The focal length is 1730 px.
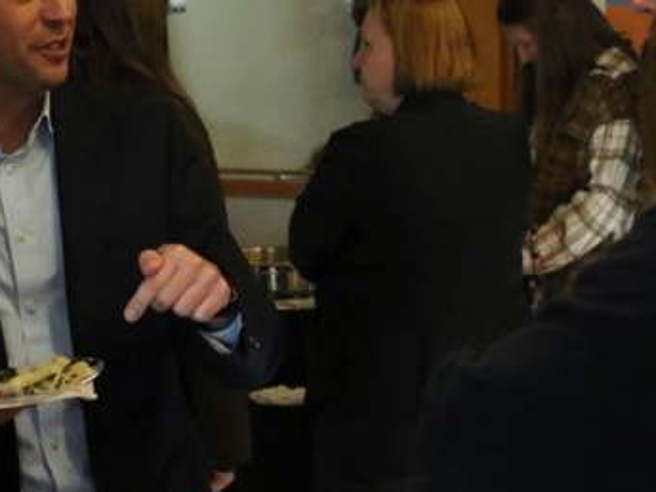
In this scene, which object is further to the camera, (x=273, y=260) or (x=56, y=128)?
(x=273, y=260)

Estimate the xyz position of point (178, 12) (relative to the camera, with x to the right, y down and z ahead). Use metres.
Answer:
(-0.57, -0.90, 6.60)

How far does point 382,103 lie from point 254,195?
2.59 metres

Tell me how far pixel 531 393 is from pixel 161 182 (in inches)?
40.9

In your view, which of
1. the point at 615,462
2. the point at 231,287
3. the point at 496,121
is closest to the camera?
the point at 615,462

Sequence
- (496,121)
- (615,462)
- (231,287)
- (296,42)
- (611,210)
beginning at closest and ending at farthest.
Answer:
(615,462) → (231,287) → (496,121) → (611,210) → (296,42)

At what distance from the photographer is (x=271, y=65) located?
255 inches

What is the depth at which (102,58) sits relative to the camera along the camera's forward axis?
3.51 meters

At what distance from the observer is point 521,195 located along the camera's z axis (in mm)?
3828

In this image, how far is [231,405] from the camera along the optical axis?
331 centimetres

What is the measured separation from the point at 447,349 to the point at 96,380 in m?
1.52

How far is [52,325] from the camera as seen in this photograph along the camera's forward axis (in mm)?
2434

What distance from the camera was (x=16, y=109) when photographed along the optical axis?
8.13 ft

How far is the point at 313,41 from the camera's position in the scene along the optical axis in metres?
6.40

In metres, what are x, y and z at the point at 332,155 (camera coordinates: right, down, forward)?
(0.01, -0.20, 3.77)

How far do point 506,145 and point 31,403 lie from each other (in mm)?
1983

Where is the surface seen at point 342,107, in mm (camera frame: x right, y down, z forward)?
(52, -509, 6377)

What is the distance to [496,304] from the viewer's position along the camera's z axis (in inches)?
151

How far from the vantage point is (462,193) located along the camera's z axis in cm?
372

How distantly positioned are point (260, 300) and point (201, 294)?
254 millimetres

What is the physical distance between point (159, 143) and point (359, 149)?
1.24 m

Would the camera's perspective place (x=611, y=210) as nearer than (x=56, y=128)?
No

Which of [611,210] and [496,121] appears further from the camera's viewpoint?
[611,210]
